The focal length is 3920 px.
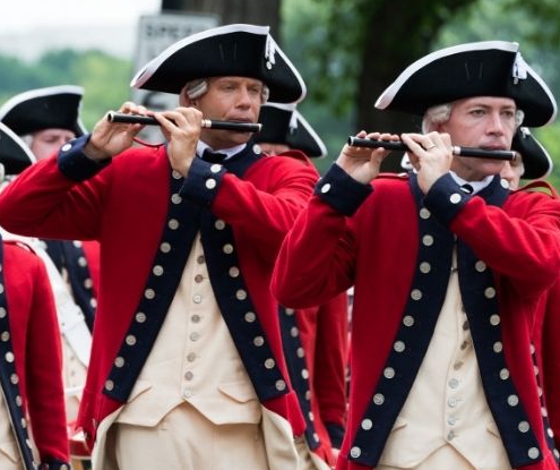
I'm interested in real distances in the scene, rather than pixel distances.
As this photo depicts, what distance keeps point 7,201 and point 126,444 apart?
3.23 ft

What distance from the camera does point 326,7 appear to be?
45.8m

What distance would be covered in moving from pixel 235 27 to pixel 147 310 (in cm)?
108

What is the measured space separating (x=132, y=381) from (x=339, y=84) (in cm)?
2875

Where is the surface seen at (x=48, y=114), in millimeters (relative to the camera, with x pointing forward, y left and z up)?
(19022, 1125, 582)

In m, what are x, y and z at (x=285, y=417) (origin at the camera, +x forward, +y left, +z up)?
(14.17, -0.02, -0.66)

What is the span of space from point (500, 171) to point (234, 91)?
1186 millimetres

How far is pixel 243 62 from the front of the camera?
14322 millimetres

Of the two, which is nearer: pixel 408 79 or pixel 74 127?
pixel 408 79

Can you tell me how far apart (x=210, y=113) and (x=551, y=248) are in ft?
6.21

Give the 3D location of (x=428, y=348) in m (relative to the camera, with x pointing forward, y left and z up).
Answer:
(13.12, -0.50, -0.38)

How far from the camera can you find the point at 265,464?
14298 millimetres

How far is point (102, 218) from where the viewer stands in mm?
14471

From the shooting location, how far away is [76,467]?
57.3 ft

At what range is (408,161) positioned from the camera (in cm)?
1349

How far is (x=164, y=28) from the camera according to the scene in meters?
25.8

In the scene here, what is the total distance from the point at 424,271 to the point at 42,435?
342 cm

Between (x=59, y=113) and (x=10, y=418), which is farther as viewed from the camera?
(x=59, y=113)

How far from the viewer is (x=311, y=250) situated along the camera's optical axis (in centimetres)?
1309

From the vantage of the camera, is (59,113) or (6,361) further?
(59,113)

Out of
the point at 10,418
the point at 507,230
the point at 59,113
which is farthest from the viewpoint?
the point at 59,113

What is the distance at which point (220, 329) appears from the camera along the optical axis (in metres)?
14.2

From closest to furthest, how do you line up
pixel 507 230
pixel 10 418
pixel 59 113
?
pixel 507 230 → pixel 10 418 → pixel 59 113
